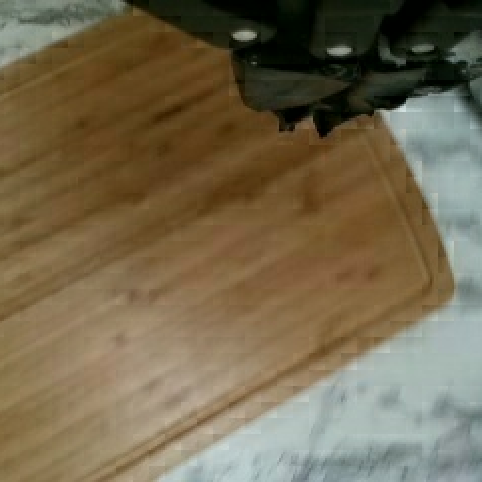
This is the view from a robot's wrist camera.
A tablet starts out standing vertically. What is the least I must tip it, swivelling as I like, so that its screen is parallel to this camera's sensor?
around 76°
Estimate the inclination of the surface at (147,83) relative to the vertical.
around 89°
